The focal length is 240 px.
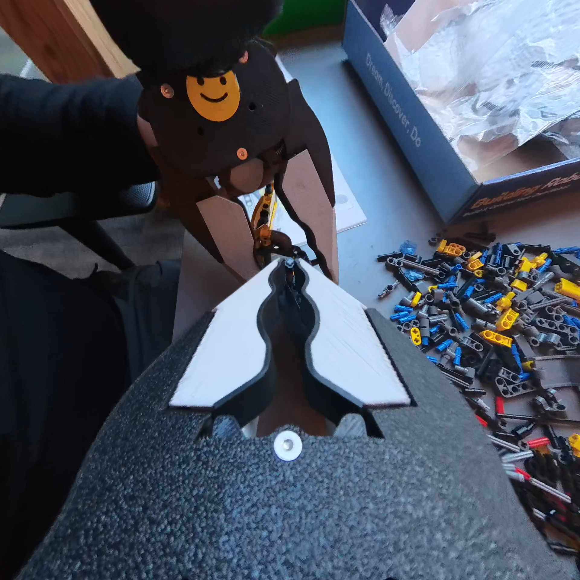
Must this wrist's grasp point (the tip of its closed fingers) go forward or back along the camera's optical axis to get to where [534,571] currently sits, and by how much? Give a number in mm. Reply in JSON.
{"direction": "back", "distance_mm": 113}

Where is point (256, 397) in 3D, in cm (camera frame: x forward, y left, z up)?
(7.0, 1.0, -3.1)

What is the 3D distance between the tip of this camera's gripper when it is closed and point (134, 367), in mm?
286

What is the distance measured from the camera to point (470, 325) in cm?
22.2

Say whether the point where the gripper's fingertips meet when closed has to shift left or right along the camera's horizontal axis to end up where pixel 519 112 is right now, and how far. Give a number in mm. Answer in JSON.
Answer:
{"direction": "right", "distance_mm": 227}

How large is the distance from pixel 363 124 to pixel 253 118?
250 mm

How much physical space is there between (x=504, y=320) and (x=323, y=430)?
183 millimetres

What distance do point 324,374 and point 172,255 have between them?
3.746 feet

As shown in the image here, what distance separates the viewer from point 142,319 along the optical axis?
0.348m

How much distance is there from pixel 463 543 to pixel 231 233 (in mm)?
154

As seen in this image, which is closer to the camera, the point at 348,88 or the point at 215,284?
the point at 215,284

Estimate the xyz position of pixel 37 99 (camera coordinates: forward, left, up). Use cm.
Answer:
(23.0, 23.9, 18.0)

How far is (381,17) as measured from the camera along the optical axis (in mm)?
314

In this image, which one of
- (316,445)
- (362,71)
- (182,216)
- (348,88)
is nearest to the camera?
(316,445)

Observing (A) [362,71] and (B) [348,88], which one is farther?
(B) [348,88]

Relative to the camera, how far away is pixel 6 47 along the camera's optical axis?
1.732 meters

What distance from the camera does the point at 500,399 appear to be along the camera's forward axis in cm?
19.7

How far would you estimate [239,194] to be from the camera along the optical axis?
0.571 ft

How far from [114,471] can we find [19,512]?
31.8 cm

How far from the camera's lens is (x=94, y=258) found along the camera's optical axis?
1.103 meters

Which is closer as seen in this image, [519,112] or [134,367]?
[519,112]

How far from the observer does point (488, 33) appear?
27.7 cm

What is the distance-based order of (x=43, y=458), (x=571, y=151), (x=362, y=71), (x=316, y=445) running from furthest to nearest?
(x=362, y=71) > (x=571, y=151) > (x=43, y=458) > (x=316, y=445)

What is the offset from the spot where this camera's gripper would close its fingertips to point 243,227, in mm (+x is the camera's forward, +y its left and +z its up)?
(3, 30, 26)

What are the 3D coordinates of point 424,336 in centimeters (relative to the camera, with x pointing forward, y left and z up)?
(21.8, -12.0, -4.2)

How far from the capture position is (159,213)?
3.780ft

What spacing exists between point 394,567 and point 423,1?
438 millimetres
